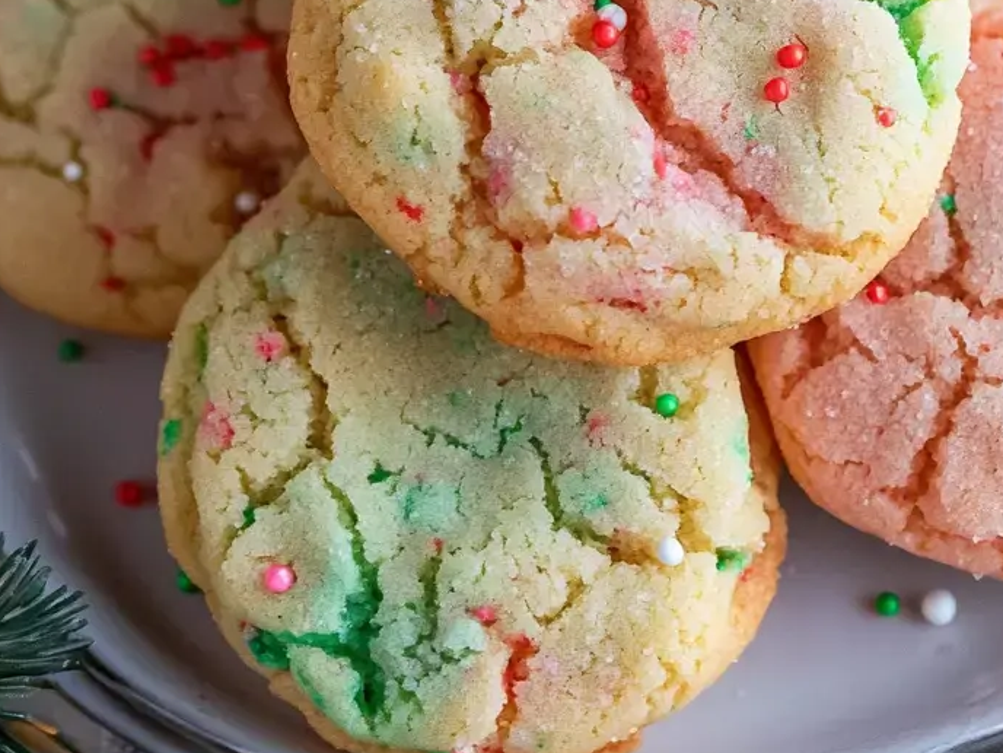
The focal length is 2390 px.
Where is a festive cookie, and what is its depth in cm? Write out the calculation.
Position in the image: (630, 45)
Edges: (296, 9), (952, 86)
Size in pixels = sqrt((952 - 296)^2 + (86 - 9)^2) = 661 px
Real size: about 6.9 cm
Distance from the camera = focal length * real size / size in pixels = 2390 * 6.9 / 661 = 24.9 cm
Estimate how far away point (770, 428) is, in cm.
27.3
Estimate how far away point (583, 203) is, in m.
0.24
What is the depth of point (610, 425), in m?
0.26
